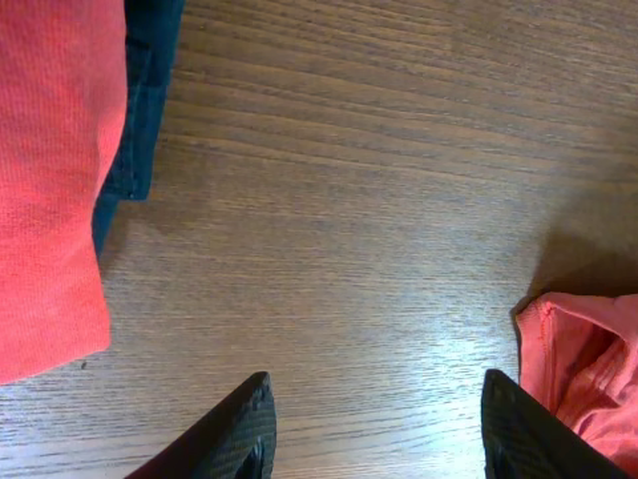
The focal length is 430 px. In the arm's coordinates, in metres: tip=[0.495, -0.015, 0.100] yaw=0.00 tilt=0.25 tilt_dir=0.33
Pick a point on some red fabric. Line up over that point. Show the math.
Red fabric: pixel (39, 47)
Where the gripper would land: (321, 228)
Error right in the picture ≈ -0.061 m
Error up in the picture ≈ 0.069 m
Picture right, in the arm's axes = (cos(yaw), sin(yaw)) = (cos(0.00), sin(0.00)) = (1.000, 0.000)
Picture up, in the arm's axes = (-sin(yaw), cos(yaw)) = (0.000, 1.000)
Move = error right * picture right + error up * picture up = -0.061 * (1.000, 0.000) + 0.069 * (0.000, 1.000) = (-0.061, 0.069) m
Target = tip + move = (0.495, -0.015) + (-0.061, 0.069) = (0.434, 0.054) m
Length of the move = sqrt((-0.061)^2 + 0.069^2) = 0.092 m
Already lined up (within 0.02 m)? 0.092 >= 0.02, so no
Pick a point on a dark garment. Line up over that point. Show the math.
Dark garment: pixel (145, 99)
Where the gripper would land: (321, 228)
Error right in the picture ≈ -0.058 m
Error up in the picture ≈ 0.057 m
Picture right, in the arm's axes = (cos(yaw), sin(yaw)) = (cos(0.00), sin(0.00)) = (1.000, 0.000)
Picture up, in the arm's axes = (-sin(yaw), cos(yaw)) = (0.000, 1.000)
Move = error right * picture right + error up * picture up = -0.058 * (1.000, 0.000) + 0.057 * (0.000, 1.000) = (-0.058, 0.057) m
Target = tip + move = (0.495, -0.015) + (-0.058, 0.057) = (0.437, 0.042) m
Length of the move = sqrt((-0.058)^2 + 0.057^2) = 0.081 m
Already lined up (within 0.02 m)? 0.081 >= 0.02, so no
